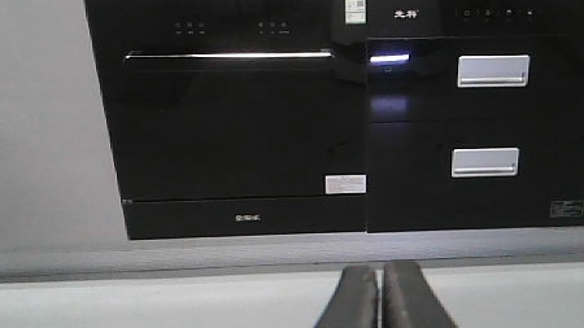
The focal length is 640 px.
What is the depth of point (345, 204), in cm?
159.1
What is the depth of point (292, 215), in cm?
159.4
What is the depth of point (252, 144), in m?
1.50
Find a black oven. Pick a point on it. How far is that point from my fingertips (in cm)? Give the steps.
Where the fingertips would meet: pixel (378, 306), depth ≈ 12.0 cm
Black oven: pixel (234, 93), depth ≈ 143.7 cm
Forward = object depth − fingertip depth = 143.7 − 12.0 = 131.7 cm
Right of the fingertips ≈ -32.0 cm
Down from the fingertips ≈ -14.8 cm
Distance = √(forward² + right² + down²) = √(131.7² + (-32.0)² + (-14.8)²) = 136.3 cm
